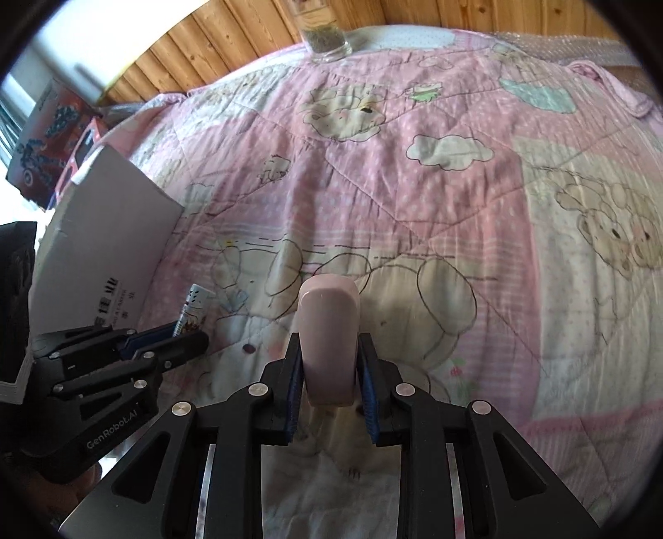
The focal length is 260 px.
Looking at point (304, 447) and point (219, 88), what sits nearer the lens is point (304, 447).
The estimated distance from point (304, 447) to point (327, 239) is 0.13 m.
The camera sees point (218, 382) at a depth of 0.15 m.
